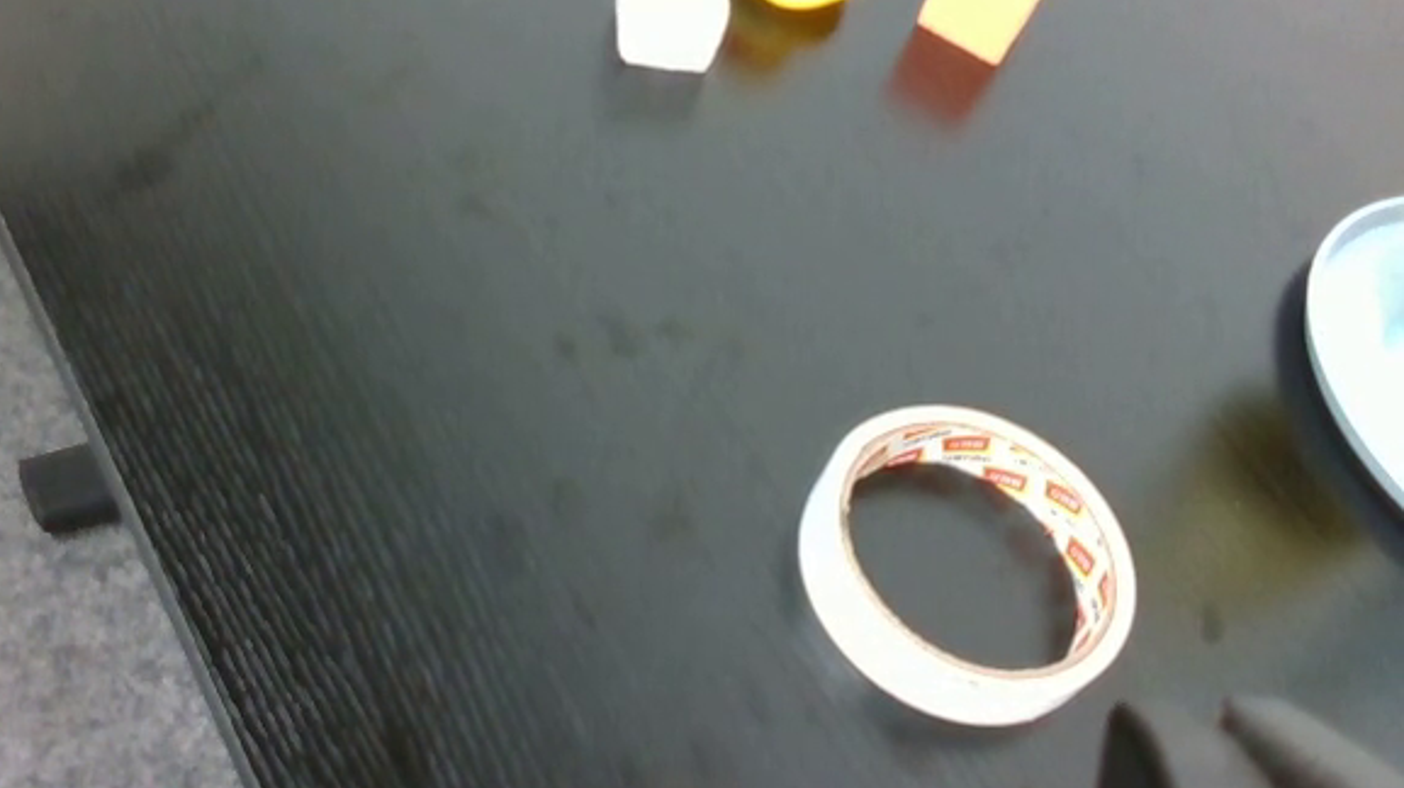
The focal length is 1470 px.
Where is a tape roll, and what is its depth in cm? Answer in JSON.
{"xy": [979, 443], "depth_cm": 41.5}
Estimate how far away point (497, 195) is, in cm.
44.0
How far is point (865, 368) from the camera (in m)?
0.436
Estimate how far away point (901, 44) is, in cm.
52.3
